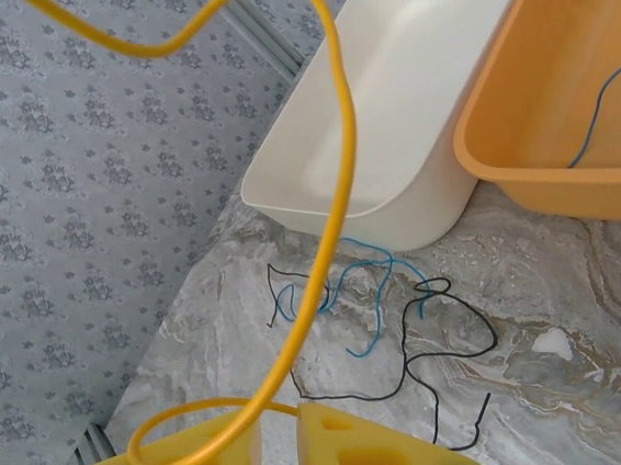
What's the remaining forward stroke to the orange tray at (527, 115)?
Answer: Roughly 25.9 cm
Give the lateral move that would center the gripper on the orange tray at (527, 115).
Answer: 18.7 cm right
